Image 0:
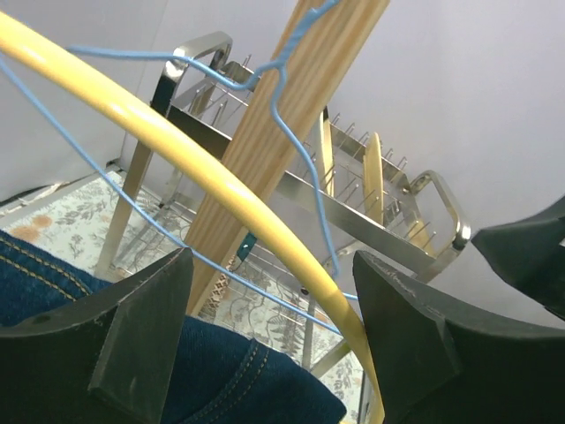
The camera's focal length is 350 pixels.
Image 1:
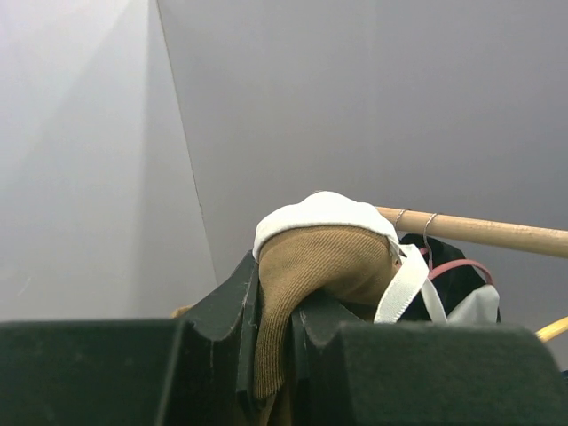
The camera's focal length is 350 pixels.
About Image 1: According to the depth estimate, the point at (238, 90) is 67.0 centimetres from the camera.
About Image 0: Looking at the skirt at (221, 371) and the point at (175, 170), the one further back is the point at (175, 170).
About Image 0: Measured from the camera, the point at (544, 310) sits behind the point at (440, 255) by 26.4 centimetres.
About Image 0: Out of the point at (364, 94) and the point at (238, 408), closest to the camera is the point at (238, 408).
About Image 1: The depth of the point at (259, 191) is 73.7 centimetres.
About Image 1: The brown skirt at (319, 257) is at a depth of 10.2 centimetres.
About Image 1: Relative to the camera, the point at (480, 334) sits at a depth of 3.3 centimetres.
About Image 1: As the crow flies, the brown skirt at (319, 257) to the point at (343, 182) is 58.5 centimetres.
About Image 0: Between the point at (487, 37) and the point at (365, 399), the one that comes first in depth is the point at (487, 37).
